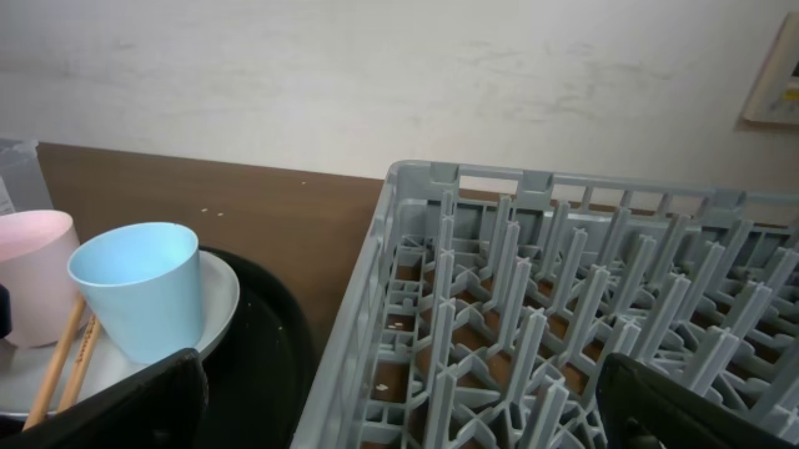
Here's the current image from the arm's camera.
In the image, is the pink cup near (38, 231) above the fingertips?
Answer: yes
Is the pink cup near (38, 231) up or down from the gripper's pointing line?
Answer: down
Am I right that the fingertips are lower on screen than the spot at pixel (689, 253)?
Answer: yes
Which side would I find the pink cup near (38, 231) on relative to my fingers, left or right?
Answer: left
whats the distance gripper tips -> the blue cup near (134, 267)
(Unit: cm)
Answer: 29.0 cm
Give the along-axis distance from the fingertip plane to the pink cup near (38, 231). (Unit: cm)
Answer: 21.0 cm
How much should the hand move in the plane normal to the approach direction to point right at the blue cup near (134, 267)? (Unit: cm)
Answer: 20.0 cm left, 8.6 cm down
